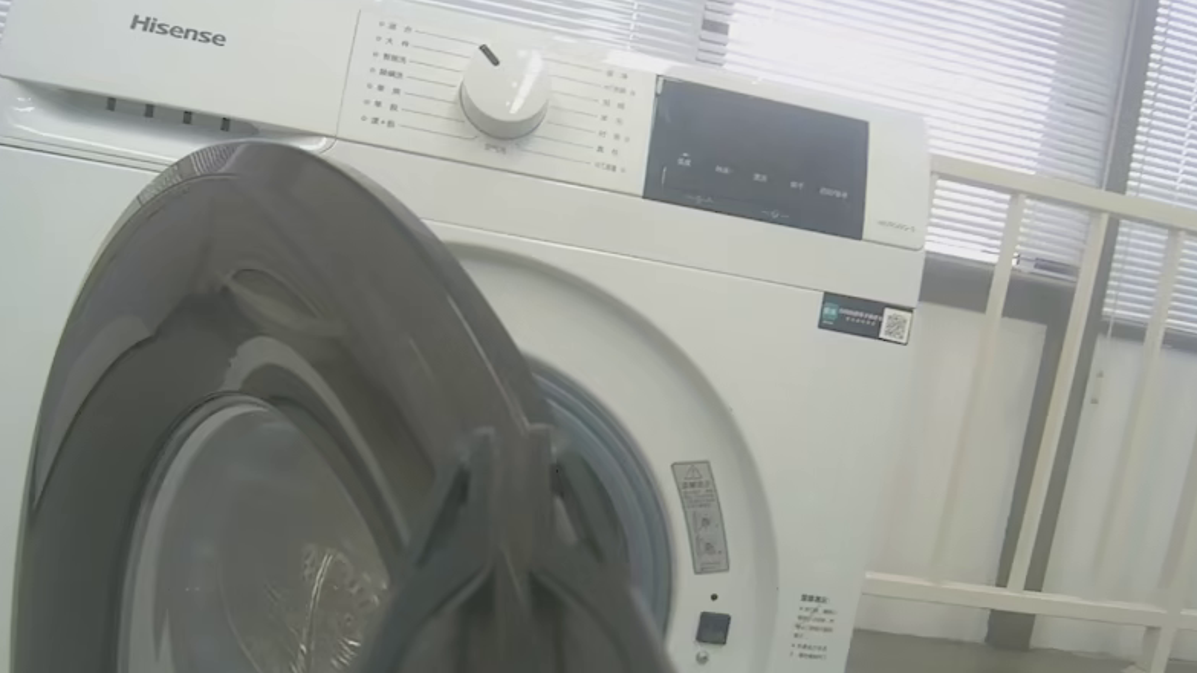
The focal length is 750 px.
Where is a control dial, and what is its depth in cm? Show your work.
Position in the image: (502, 91)
Edges: (499, 140), (509, 48)
Size in pixels = √((509 - 499)² + (140 - 48)²) = 93 px
True size ≈ 5.5 cm
Depth = focal length · true size / size in pixels = 750 · 5.5 / 93 = 44.4 cm
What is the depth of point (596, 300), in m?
0.49
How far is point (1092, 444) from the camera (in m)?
1.55
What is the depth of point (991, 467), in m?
1.56
